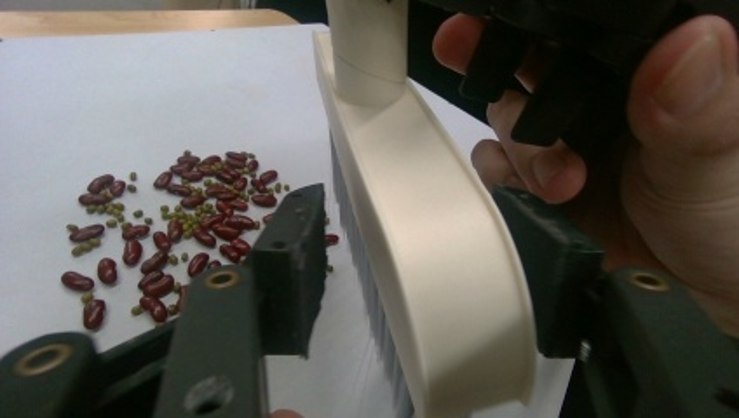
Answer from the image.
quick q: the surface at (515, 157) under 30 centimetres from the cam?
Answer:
yes
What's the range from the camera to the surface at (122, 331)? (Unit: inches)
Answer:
7.1
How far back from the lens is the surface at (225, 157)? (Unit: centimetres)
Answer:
29.6
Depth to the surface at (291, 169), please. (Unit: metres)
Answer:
0.309
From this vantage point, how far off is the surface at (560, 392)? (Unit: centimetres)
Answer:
22.8
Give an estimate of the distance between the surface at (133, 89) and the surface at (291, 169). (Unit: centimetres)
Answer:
15.6
